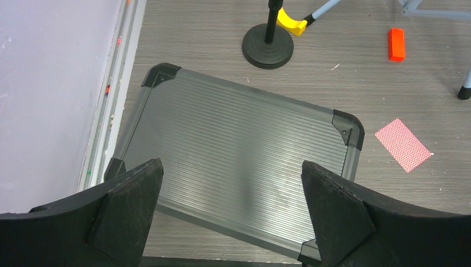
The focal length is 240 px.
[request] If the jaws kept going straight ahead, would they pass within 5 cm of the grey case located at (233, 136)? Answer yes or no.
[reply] No
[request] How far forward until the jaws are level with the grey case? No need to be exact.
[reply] About 13 cm
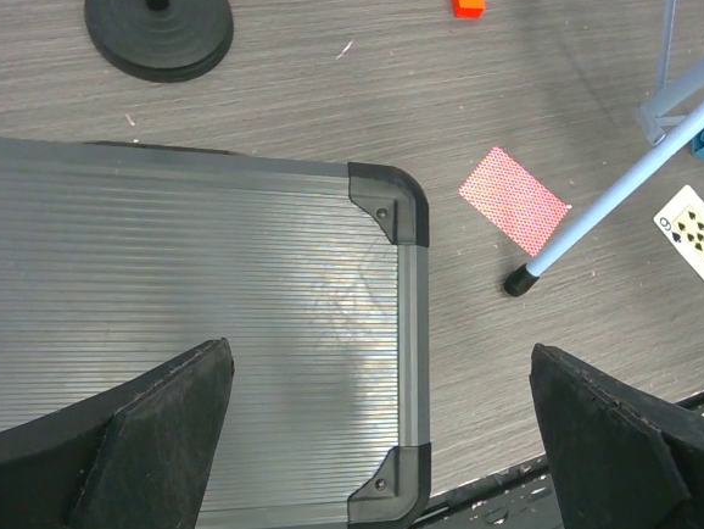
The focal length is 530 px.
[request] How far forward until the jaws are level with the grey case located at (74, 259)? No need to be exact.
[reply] About 10 cm
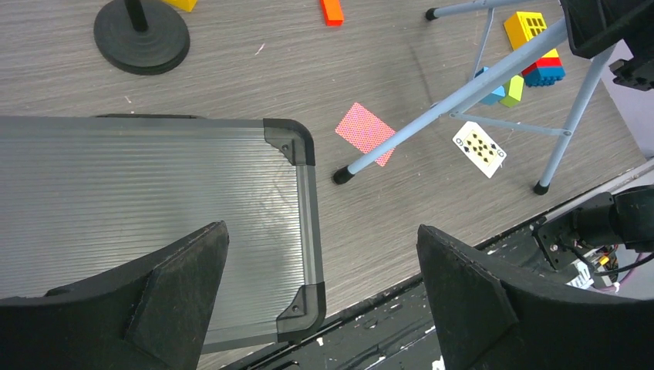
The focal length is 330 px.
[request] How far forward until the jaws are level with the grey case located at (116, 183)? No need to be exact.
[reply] About 10 cm
